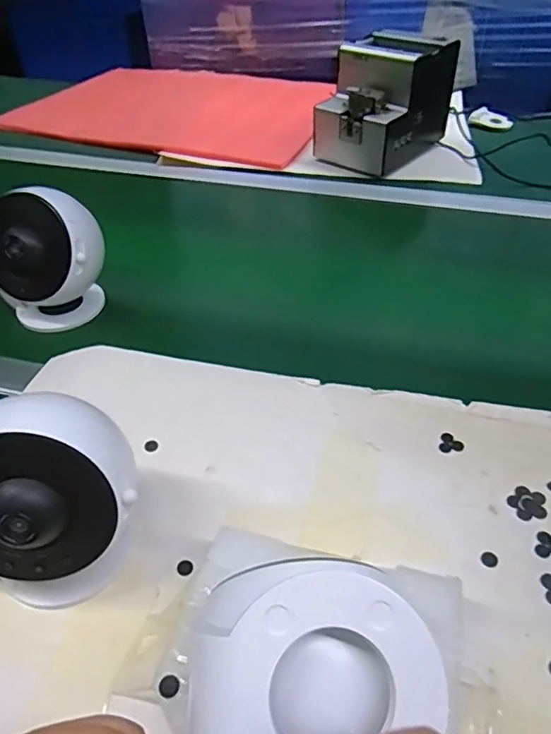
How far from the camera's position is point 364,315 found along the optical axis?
1.46 meters

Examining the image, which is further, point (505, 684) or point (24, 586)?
point (24, 586)

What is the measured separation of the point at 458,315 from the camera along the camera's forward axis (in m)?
1.42

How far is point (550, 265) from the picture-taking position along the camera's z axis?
4.338 ft

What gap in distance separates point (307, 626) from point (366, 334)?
1.30 metres

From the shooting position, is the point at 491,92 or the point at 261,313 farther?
the point at 261,313

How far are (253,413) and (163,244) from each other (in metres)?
0.93

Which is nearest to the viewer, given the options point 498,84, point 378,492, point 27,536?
point 27,536

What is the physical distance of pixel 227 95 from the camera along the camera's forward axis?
3.309 ft

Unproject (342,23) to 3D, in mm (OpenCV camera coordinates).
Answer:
(129, -662, 1056)

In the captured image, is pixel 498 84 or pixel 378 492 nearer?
pixel 378 492

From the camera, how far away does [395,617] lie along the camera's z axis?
21.2cm

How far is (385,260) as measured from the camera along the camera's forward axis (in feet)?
4.54

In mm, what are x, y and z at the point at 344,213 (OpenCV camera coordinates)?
(165, -368, 1314)

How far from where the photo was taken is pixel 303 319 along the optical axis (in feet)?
4.78

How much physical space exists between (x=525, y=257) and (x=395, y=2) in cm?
64.4

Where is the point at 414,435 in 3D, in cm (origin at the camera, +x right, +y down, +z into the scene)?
(11.1, 5.4, 43.7)

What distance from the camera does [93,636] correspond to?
32.7 cm

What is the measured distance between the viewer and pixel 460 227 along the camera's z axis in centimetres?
132.0

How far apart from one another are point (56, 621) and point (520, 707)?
27.0cm

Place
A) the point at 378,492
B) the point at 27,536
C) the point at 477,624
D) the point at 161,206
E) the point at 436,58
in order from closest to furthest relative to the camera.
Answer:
the point at 27,536, the point at 477,624, the point at 378,492, the point at 436,58, the point at 161,206

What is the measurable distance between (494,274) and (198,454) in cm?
115.3

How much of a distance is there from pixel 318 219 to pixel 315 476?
1015mm
